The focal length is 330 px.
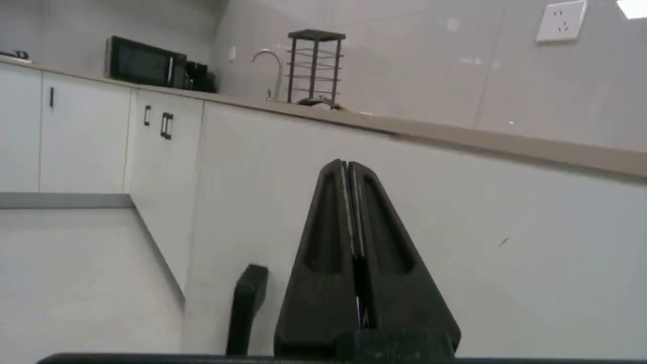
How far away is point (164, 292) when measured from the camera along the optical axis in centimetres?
141.5

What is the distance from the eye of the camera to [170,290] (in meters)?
1.438

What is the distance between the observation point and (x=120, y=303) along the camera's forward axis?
4.100ft
